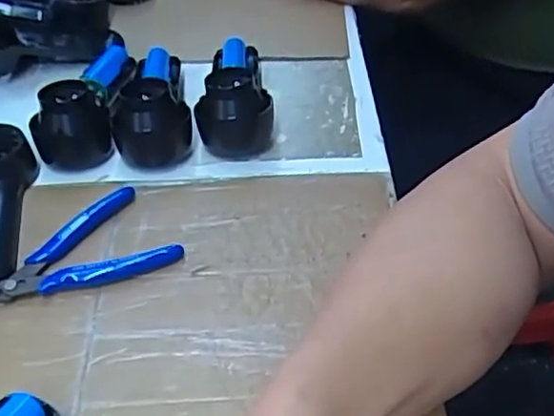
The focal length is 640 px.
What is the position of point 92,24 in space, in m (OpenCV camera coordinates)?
(-0.183, -0.182, 0.629)

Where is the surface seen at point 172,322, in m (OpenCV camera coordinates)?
(-0.064, 0.070, 0.387)

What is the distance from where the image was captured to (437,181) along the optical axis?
0.382 m

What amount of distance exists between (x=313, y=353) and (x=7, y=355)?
19.4cm

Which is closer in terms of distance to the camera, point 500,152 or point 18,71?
point 500,152

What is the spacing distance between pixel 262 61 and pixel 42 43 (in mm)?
204

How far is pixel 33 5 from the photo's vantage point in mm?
621

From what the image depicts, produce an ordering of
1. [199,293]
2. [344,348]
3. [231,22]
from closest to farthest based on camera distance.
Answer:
1. [344,348]
2. [199,293]
3. [231,22]

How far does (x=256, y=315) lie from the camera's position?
39.2cm

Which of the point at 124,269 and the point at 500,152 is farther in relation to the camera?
the point at 124,269

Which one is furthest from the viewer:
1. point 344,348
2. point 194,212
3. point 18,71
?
point 18,71

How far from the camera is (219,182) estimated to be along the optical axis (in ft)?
1.579

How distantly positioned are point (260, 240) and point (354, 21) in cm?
32.5

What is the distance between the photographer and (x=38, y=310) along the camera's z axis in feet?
1.304

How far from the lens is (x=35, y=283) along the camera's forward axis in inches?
15.79

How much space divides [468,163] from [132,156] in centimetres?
24.8

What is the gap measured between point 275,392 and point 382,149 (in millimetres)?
274

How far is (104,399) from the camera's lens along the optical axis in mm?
353

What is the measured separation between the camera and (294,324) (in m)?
0.387

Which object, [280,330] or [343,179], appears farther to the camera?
[343,179]

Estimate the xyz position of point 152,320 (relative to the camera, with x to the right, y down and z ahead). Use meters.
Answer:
(-0.077, 0.069, 0.390)

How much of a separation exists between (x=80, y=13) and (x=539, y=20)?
0.508 m

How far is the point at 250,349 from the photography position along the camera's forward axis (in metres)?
0.375
